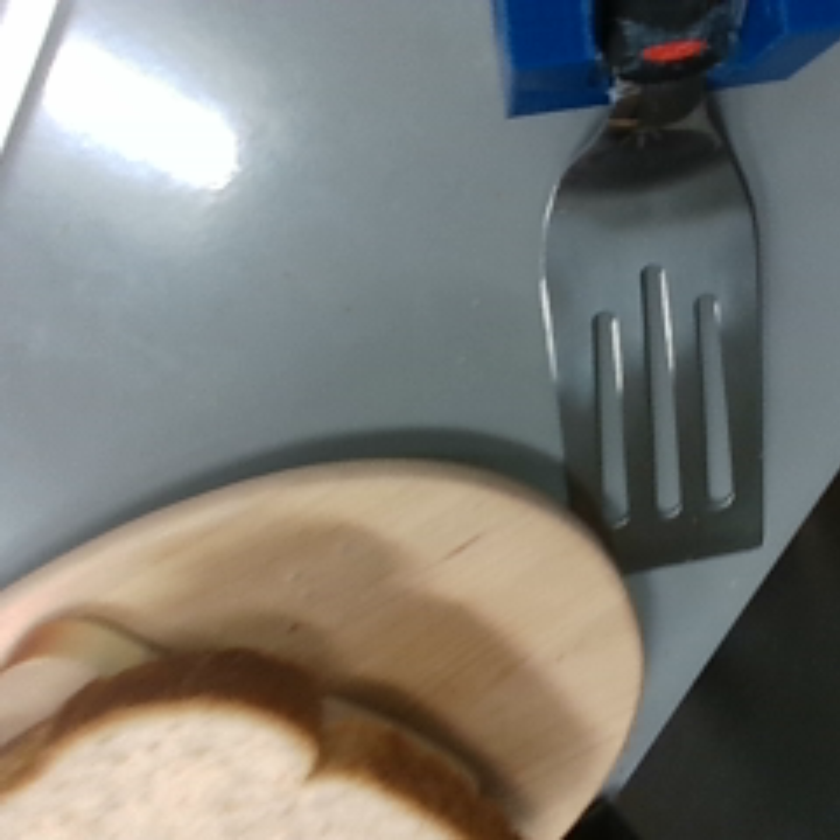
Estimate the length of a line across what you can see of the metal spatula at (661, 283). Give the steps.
True size ≈ 4.2 cm
Edges: (543, 287), (757, 281)
Size in pixels = sqrt((757 - 543)^2 + (287 - 281)^2) = 214 px
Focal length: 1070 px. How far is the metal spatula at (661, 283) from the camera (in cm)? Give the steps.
Depth = focal length * true size / size in pixels = 1070 * 4.2 / 214 = 21.0 cm
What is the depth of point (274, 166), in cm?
19.2
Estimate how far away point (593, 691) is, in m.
0.226
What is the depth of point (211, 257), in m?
0.197
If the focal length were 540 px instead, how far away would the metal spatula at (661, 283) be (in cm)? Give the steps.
Depth = focal length * true size / size in pixels = 540 * 4.2 / 214 = 10.6 cm
